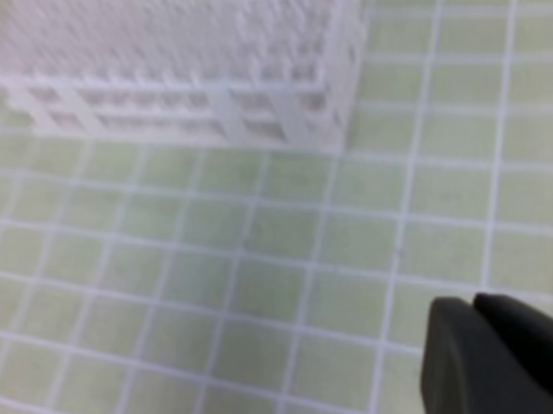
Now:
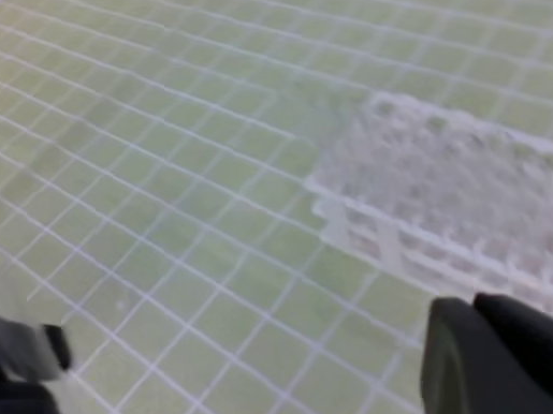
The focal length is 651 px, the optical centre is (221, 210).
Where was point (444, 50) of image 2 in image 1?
out of view
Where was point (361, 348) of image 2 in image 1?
[92, 211]
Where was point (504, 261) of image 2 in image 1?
[160, 77]
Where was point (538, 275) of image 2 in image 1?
[189, 78]
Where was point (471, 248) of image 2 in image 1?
[133, 77]
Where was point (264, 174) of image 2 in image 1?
out of view
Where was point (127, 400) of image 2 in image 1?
out of view
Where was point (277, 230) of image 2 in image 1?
out of view
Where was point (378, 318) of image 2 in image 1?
[101, 180]
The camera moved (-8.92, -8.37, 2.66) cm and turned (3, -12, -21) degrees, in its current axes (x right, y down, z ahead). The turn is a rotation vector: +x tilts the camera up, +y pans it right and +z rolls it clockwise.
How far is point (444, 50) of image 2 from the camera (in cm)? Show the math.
Match in image 1: out of view, so can't triangulate
Depth ≈ 60.6 cm
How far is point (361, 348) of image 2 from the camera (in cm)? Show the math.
Match in image 1: (92, 211)
Lens distortion: small
Without the rotation = (92, 211) rotated by (-3, 12, 21) degrees = (229, 223)
Shift in x = 229 - 361 = -132 px
Pixels from centre = 229 - 221 = 8 px
Depth = (focal length · move right - pixels from centre · move ahead) / shift = (651 · (-8.92) - 8 · 2.66) / (-132) = (-5806.92 - 21.28) / (-132) = -5828.2 / (-132) = 44.2 cm
